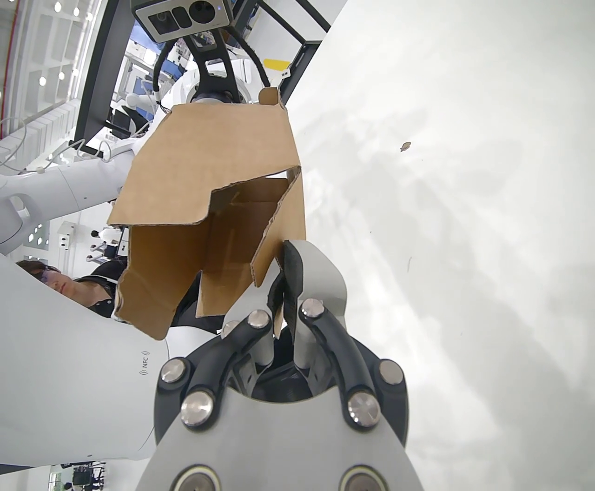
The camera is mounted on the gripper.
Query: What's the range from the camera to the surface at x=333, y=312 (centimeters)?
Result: Depth: 8.8 centimeters.
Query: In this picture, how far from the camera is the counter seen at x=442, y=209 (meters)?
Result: The depth is 0.234 meters.
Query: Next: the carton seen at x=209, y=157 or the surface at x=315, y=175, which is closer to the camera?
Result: The carton seen at x=209, y=157 is closer.
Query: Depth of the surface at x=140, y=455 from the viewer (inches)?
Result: Somewhere near 13.2 inches.
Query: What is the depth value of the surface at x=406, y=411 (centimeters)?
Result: About 6.2 centimeters from the camera.
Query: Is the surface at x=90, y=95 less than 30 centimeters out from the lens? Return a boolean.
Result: false
